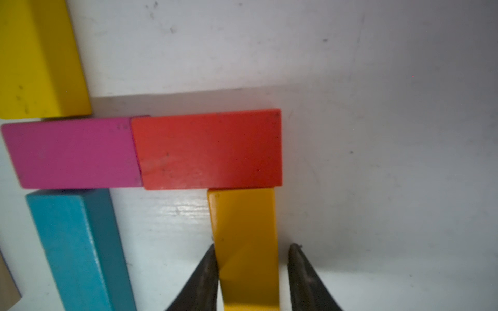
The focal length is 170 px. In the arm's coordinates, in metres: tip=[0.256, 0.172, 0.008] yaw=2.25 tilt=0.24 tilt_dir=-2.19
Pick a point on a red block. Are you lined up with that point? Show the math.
Red block: pixel (210, 149)
Spot straight below the gripper: (258, 255)
Error right in the image: about -0.020 m
Error up in the image: about 0.057 m
Image right, in the arm's axes = (cos(yaw), sin(yaw)) = (cos(2.25), sin(2.25)) = (-0.628, 0.778)
Image up, in the arm's axes = (-sin(yaw), cos(yaw)) = (-0.778, -0.628)
Move = error right * image right + error up * image up = -0.020 * (-0.628, 0.778) + 0.057 * (-0.778, -0.628) = (-0.032, -0.051) m
New position = tip + move = (0.256, 0.172) + (-0.032, -0.051) = (0.224, 0.121) m
Length of the move = sqrt((-0.032)^2 + (-0.051)^2) = 0.060 m
Lined up (within 0.02 m)? 0.060 >= 0.02, so no
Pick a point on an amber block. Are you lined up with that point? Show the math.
Amber block: pixel (242, 215)
Spot straight below the gripper: (258, 255)
Error right in the image: about -0.007 m
Error up in the image: about 0.030 m
Image right, in the arm's axes = (cos(yaw), sin(yaw)) = (cos(2.25), sin(2.25)) = (-0.628, 0.778)
Image up, in the arm's axes = (-sin(yaw), cos(yaw)) = (-0.778, -0.628)
Move = error right * image right + error up * image up = -0.007 * (-0.628, 0.778) + 0.030 * (-0.778, -0.628) = (-0.019, -0.024) m
New position = tip + move = (0.256, 0.172) + (-0.019, -0.024) = (0.237, 0.148) m
Length of the move = sqrt((-0.019)^2 + (-0.024)^2) = 0.031 m
Lined up (within 0.02 m)? 0.031 >= 0.02, so no
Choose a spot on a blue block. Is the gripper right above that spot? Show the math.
Blue block: pixel (72, 242)
Spot straight below the gripper: (258, 255)
Error right in the image: about -0.094 m
Error up in the image: about 0.009 m
Image right, in the arm's axes = (cos(yaw), sin(yaw)) = (cos(2.25), sin(2.25)) = (-0.628, 0.778)
Image up, in the arm's axes = (-sin(yaw), cos(yaw)) = (-0.778, -0.628)
Move = error right * image right + error up * image up = -0.094 * (-0.628, 0.778) + 0.009 * (-0.778, -0.628) = (0.052, -0.079) m
New position = tip + move = (0.256, 0.172) + (0.052, -0.079) = (0.308, 0.093) m
Length of the move = sqrt(0.052^2 + (-0.079)^2) = 0.095 m
Lined up (within 0.02 m)? 0.095 >= 0.02, so no
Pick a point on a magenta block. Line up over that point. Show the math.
Magenta block: pixel (72, 154)
Spot straight below the gripper: (258, 255)
Error right in the image: about -0.082 m
Error up in the image: about 0.053 m
Image right, in the arm's axes = (cos(yaw), sin(yaw)) = (cos(2.25), sin(2.25)) = (-0.628, 0.778)
Image up, in the arm's axes = (-sin(yaw), cos(yaw)) = (-0.778, -0.628)
Move = error right * image right + error up * image up = -0.082 * (-0.628, 0.778) + 0.053 * (-0.778, -0.628) = (0.010, -0.097) m
New position = tip + move = (0.256, 0.172) + (0.010, -0.097) = (0.266, 0.075) m
Length of the move = sqrt(0.010^2 + (-0.097)^2) = 0.098 m
Lined up to begin with (within 0.02 m)? 0.098 >= 0.02, so no
